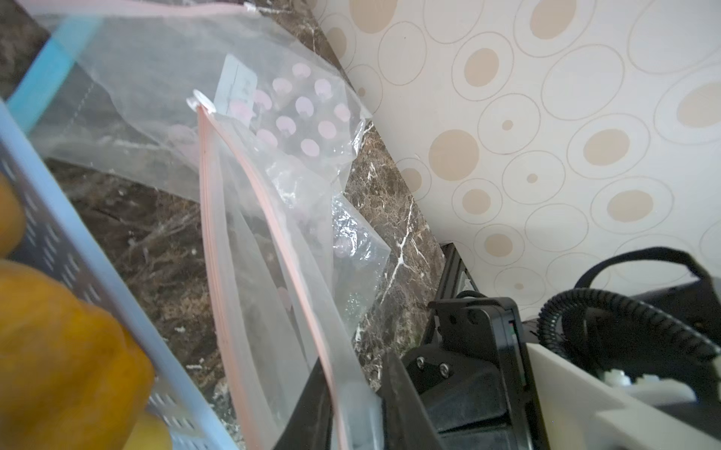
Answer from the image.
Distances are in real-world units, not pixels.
dist pixel x=509, y=99 to pixel x=354, y=75: 0.326 m.
straight-line distance pixel x=387, y=35 to pixel x=655, y=53: 0.425 m.
camera depth of pixel x=387, y=35: 0.517 m.
sensor-to-pixel x=538, y=425 distance: 0.132 m.
